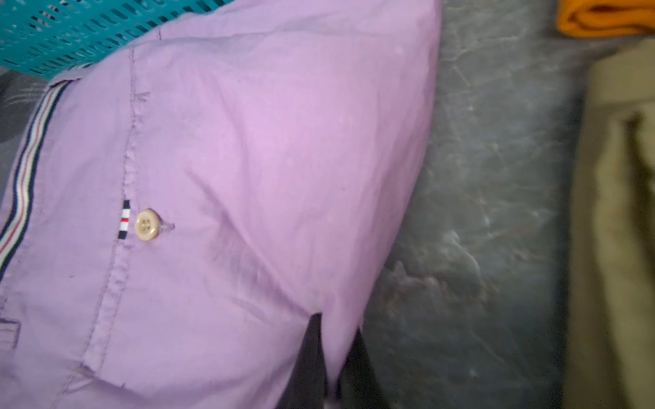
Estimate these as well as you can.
Prompt: what depth is the spot at (315,117) at
Response: about 3.5 inches

Prompt: Give me the range from the camera to the spot at (523,49).
Response: about 4.1 inches

Prompt: distance from camera to the spot at (188,138)?
Response: about 4.2 inches

Prompt: Report the depth value at the spot at (597,24).
Response: about 3.5 inches

Prompt: the depth at the spot at (529,16)?
Response: about 4.2 inches

Prompt: Is the spot at (436,126) at less than 8 inches from the camera?
Response: yes

Prompt: Please determine how far apart the spot at (436,126) and the spot at (597,24) are.
Response: about 2.6 inches

Prompt: Depth estimate for the spot at (191,245), please.
Response: about 3.9 inches

